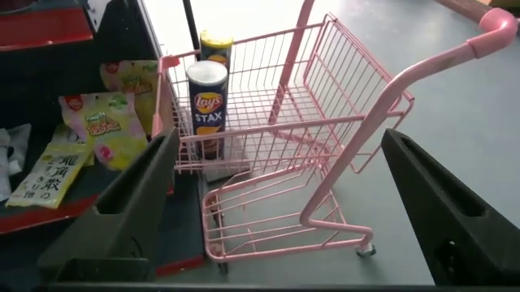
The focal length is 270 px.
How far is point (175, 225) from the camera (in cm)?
100.2
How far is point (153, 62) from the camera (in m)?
0.70
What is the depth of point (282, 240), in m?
1.09
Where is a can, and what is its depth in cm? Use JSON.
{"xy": [215, 43], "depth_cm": 53.3}
